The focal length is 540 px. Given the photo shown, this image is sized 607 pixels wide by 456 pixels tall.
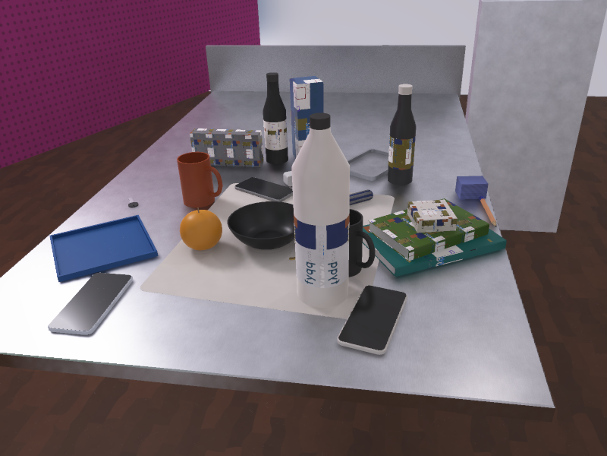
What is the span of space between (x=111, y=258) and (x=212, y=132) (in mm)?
497

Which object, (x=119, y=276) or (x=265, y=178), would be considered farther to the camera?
(x=265, y=178)

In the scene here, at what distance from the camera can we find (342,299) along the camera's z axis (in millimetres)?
901

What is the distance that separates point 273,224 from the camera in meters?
1.127

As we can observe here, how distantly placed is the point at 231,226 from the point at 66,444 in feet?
4.016

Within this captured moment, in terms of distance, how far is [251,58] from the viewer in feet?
6.673

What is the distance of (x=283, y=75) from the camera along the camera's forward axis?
204.5cm

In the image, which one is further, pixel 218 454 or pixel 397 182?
pixel 218 454

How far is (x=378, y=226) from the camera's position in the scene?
1.042 meters

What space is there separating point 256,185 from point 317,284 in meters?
0.497

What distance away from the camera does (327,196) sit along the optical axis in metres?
0.793

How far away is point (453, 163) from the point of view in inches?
55.54

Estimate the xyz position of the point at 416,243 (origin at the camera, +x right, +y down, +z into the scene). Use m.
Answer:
(0.207, 0.028, 0.984)

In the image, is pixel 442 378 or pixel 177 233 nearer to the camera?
pixel 442 378

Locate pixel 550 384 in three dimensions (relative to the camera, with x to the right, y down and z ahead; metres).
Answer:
(0.903, 0.570, 1.975)

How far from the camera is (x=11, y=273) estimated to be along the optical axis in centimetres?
101.1

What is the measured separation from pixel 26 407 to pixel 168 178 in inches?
45.95
